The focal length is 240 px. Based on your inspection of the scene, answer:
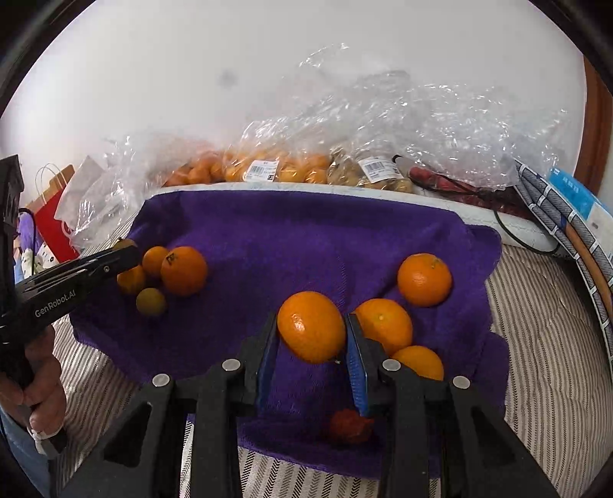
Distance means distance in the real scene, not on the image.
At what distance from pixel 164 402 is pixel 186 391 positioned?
0.013 metres

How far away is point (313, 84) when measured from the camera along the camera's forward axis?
0.952 ft

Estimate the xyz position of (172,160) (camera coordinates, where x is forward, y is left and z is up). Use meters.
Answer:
(0.294, 0.215, 0.154)

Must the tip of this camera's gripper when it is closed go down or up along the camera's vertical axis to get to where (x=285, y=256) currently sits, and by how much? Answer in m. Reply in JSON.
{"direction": "up", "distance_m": 0.040}

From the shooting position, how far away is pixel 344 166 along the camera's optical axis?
10.93 inches

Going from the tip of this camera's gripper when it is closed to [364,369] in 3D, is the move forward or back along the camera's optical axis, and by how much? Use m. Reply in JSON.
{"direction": "back", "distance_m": 0.052}

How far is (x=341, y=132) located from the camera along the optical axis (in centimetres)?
30.1

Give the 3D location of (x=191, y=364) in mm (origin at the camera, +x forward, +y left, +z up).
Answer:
(140, 85, -74)

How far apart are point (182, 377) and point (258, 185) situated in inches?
8.32

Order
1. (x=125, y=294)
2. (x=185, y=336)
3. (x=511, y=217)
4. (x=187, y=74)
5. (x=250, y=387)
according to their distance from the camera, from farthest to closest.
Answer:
1. (x=187, y=74)
2. (x=511, y=217)
3. (x=125, y=294)
4. (x=185, y=336)
5. (x=250, y=387)

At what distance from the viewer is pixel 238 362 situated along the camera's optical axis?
77mm

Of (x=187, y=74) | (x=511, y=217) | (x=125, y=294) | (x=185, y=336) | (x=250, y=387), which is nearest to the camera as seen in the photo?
(x=250, y=387)

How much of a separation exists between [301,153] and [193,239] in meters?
0.184

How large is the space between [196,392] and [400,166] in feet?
1.024

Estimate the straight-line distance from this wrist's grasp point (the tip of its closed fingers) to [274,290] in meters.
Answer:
0.063

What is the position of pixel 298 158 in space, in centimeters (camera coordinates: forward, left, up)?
(29.7, 1.7, 13.7)

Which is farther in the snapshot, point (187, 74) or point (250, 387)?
point (187, 74)

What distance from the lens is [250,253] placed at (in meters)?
0.216

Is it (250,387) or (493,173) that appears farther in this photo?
(493,173)

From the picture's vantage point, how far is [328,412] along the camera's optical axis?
0.373ft

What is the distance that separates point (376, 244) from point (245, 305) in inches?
4.78

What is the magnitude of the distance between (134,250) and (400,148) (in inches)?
11.94

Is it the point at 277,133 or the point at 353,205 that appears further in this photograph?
the point at 277,133

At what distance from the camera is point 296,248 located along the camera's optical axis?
21.6 centimetres

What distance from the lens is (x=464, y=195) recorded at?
232mm

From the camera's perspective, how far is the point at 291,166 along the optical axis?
0.290 meters

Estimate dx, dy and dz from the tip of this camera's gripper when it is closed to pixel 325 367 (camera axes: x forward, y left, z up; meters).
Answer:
(0.005, -0.007, -0.029)
